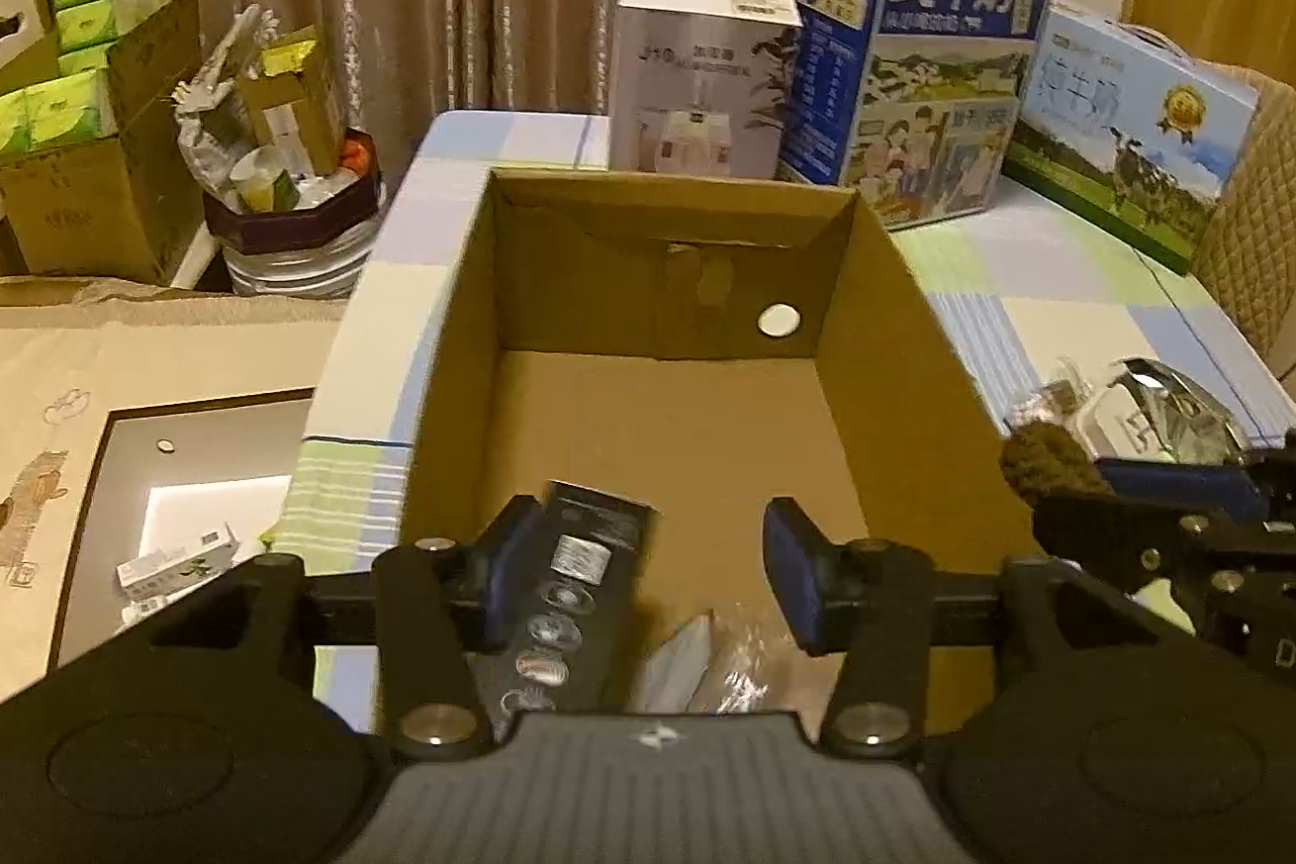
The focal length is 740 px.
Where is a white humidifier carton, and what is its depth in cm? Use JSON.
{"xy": [701, 72], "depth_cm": 51.6}
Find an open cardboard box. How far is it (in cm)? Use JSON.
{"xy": [678, 281], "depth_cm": 43.0}
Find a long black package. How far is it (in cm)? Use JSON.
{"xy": [579, 576], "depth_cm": 25.4}
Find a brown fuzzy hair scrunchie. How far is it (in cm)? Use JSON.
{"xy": [1048, 463], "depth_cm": 17.3}
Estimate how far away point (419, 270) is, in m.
0.518
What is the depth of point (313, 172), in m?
1.009
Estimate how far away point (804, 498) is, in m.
0.391
